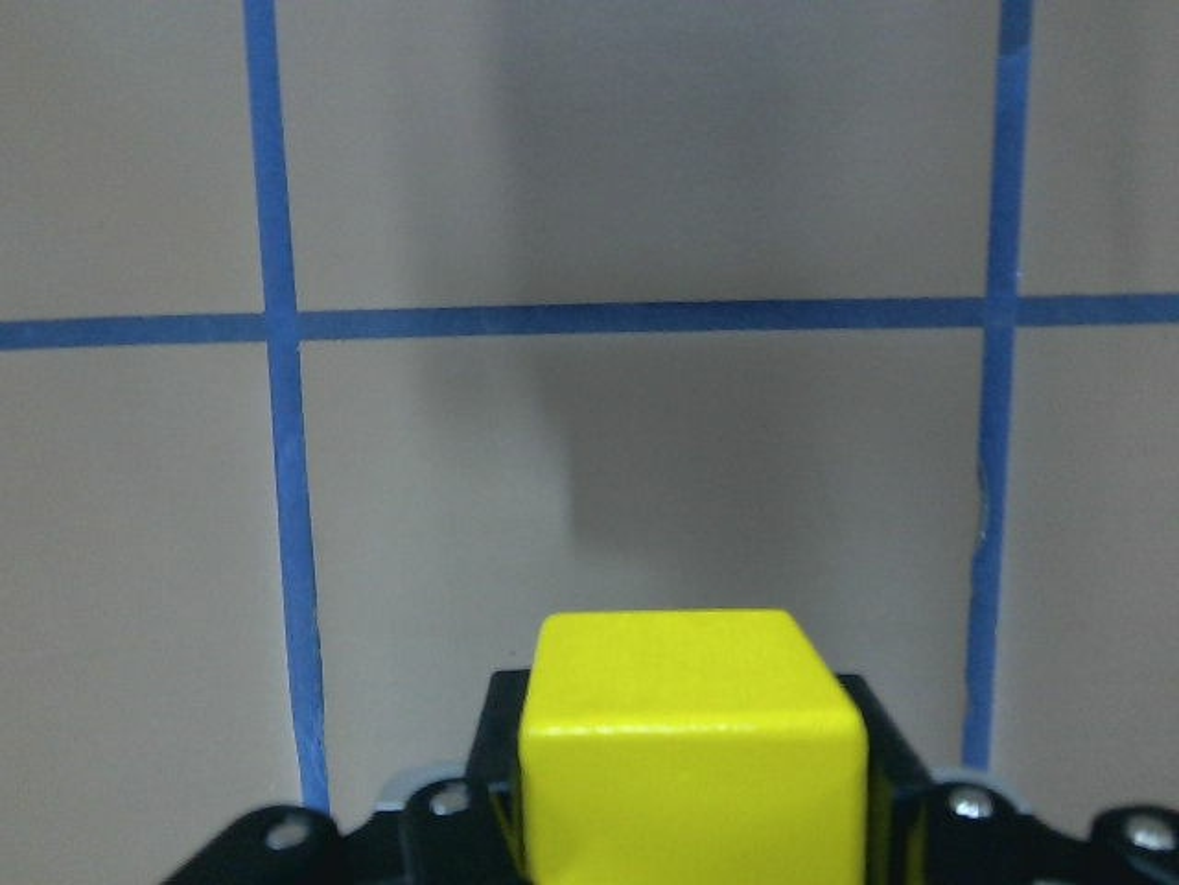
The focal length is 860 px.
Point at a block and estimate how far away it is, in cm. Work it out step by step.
Position in the image: (693, 742)
Edges: (520, 747), (866, 747)
Span in the image = 866 - 520 = 346 px
Actual span ~ 5.0 cm
Depth = focal length * actual span / span in the image = 860 * 5.0 / 346 = 12.4 cm
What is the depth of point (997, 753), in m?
0.312
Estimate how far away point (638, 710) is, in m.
0.134
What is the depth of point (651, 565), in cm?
30.6
